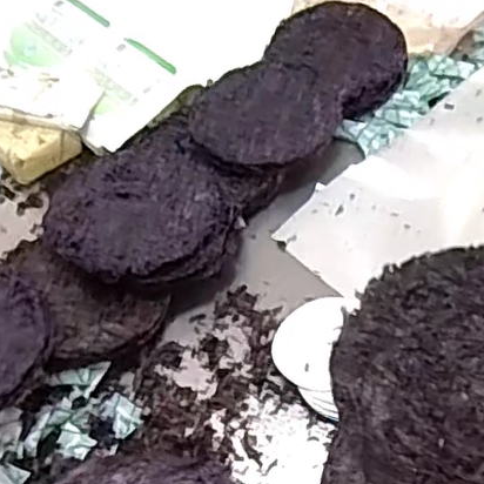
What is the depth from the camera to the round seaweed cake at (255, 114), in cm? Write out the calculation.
Edges: (187, 116), (341, 117)
Actual size across the view ≈ 21.2 cm
Size in pixels = √((341 - 187)² + (117 - 116)²) = 154 px
Focal length ≈ 730 px
Distance from the camera = focal length × actual size / size in pixels = 730 × 21.2 / 154 = 100.5 cm
